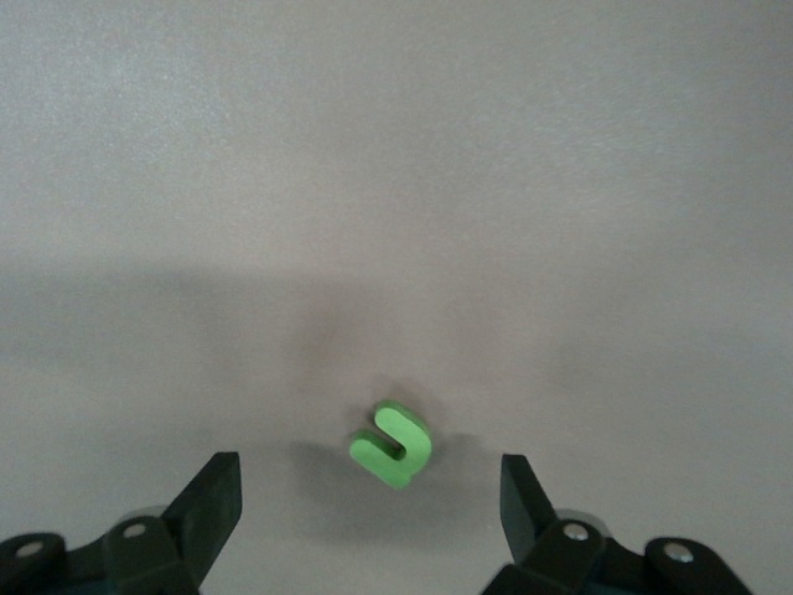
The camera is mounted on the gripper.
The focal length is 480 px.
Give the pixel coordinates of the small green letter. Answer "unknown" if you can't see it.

column 393, row 444

